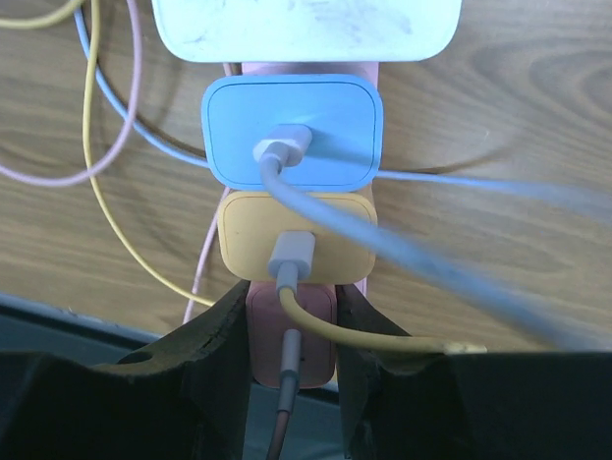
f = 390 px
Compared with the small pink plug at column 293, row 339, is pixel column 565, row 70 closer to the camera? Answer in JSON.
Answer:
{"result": false}
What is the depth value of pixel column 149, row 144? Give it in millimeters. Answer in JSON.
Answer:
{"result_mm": 177}
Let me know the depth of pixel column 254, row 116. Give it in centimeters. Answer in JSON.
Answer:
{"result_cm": 10}
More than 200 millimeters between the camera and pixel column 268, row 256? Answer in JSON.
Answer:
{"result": false}
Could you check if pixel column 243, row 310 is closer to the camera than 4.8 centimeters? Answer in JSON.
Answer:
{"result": false}
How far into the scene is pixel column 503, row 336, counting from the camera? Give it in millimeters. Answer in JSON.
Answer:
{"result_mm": 196}
